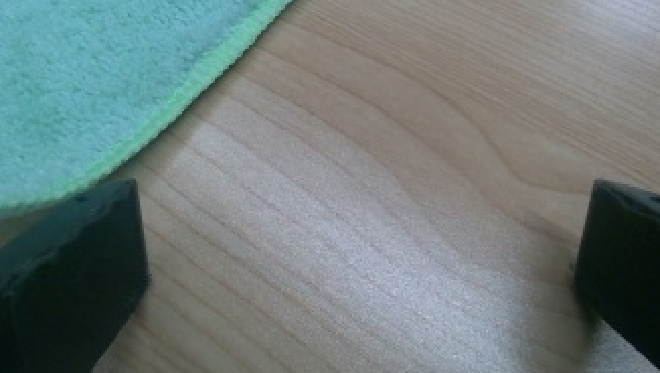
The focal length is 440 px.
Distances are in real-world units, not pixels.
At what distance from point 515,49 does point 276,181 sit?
7.8cm

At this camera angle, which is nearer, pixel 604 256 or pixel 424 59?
pixel 604 256

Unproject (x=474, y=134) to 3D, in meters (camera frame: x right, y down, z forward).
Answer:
(0.037, -0.013, 0.112)

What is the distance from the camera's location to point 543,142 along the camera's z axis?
0.112m

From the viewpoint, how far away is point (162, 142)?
4.33 inches

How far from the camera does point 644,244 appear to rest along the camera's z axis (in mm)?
70

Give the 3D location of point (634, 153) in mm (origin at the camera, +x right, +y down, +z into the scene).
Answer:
(76, -8, 111)

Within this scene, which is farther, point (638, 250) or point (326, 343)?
point (326, 343)

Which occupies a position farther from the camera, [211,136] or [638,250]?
[211,136]

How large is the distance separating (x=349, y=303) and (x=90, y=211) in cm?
5.4

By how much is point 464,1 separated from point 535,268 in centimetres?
8.1

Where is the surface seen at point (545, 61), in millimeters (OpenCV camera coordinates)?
(60, -35, 122)

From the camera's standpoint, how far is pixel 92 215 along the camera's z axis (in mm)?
68

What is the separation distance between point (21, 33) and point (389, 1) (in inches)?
4.21

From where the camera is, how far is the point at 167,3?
126mm

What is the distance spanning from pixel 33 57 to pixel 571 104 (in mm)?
146

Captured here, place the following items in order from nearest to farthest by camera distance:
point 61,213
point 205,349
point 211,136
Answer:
point 61,213
point 205,349
point 211,136

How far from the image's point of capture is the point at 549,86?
0.119 metres

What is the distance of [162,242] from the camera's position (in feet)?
0.326

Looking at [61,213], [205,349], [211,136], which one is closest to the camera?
[61,213]

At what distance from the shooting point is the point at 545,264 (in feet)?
0.326

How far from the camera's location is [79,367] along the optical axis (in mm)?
66

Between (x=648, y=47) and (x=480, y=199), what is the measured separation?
0.073 meters
